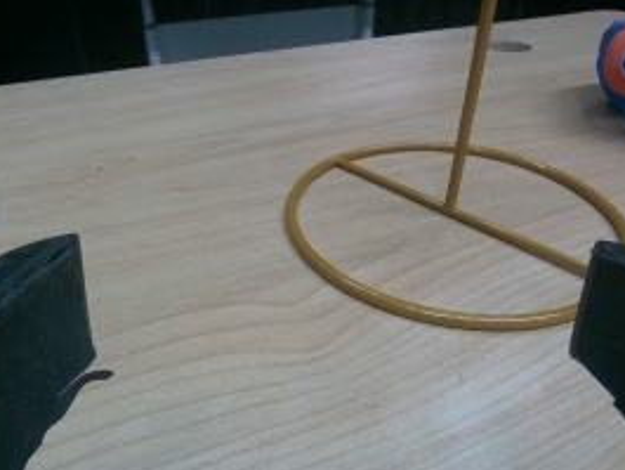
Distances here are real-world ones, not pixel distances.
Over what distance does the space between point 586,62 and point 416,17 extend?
2.155m

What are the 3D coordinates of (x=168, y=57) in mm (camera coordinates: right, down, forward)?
(-472, -578, 1655)

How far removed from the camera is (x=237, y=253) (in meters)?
0.230

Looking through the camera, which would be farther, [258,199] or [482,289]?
[258,199]

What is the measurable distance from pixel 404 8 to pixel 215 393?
251.9 centimetres

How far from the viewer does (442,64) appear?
0.476 metres

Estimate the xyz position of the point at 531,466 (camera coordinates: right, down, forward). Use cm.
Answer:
(6.1, 6.5, 14.6)

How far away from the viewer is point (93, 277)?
213 mm

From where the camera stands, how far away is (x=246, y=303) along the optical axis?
20.2 cm

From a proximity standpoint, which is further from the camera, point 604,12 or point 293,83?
point 604,12

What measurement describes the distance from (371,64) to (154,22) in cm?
131.0

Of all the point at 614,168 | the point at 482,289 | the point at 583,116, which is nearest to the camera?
the point at 482,289

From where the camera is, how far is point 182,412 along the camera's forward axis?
0.519 feet

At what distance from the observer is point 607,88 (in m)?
0.359

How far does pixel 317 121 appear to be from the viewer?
0.361 metres

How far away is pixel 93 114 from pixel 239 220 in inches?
7.51

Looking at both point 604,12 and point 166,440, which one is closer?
point 166,440

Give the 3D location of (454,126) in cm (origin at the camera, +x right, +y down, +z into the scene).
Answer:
(9.6, -7.4, 35.6)

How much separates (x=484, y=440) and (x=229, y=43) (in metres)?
1.748

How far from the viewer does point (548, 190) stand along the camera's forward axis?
0.919 ft

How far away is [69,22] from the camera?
4.658 ft

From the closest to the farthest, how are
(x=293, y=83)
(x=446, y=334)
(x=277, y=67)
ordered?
1. (x=446, y=334)
2. (x=293, y=83)
3. (x=277, y=67)

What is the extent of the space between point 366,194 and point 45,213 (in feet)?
0.547
